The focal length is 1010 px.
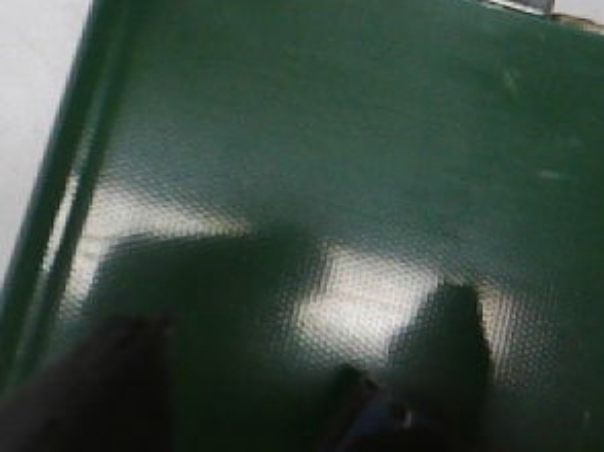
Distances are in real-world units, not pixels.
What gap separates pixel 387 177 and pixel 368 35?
0.025 meters

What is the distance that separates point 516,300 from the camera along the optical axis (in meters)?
0.175

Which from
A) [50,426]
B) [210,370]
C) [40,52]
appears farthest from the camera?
[40,52]

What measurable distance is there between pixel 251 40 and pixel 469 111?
40 mm

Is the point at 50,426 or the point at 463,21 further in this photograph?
the point at 463,21

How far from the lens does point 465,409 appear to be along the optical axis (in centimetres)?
17.4

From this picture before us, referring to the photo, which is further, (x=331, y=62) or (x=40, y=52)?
(x=40, y=52)

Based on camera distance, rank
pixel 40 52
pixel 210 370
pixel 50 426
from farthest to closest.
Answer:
pixel 40 52 → pixel 210 370 → pixel 50 426

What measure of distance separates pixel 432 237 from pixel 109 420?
91mm

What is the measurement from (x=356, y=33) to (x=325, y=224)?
3.4cm

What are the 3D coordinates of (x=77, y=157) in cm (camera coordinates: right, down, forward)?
(-3.8, -1.2, 17.5)

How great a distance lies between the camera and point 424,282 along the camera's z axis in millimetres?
175

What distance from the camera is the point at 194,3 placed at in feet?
0.572

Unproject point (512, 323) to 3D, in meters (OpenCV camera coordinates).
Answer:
(0.037, 0.017, 0.175)

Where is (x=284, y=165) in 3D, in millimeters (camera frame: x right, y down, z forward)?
(-3, -10, 174)

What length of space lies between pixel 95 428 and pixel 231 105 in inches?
3.58

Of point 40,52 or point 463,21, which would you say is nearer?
point 463,21

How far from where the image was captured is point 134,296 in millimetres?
172

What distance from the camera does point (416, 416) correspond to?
6.68 inches

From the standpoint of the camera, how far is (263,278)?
173 millimetres

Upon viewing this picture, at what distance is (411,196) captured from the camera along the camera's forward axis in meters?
0.175

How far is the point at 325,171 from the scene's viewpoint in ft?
0.573

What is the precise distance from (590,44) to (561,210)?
3.1 cm
